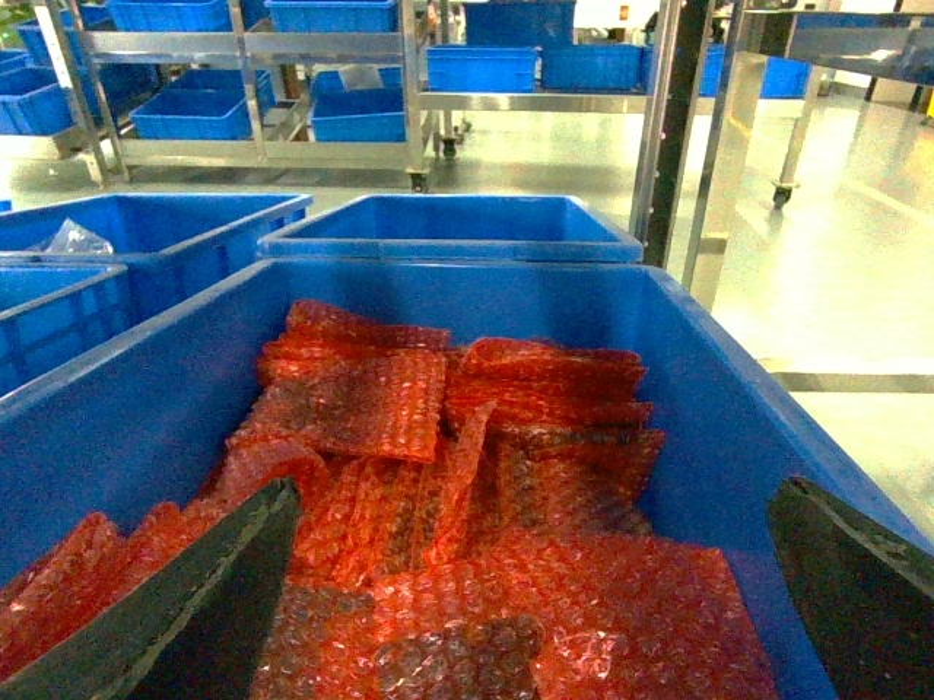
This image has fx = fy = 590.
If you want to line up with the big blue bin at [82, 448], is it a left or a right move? left
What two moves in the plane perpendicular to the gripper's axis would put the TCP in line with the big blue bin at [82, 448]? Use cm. 19.8 cm left; 10.4 cm down
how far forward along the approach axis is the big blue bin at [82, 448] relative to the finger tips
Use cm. about 14.1 cm
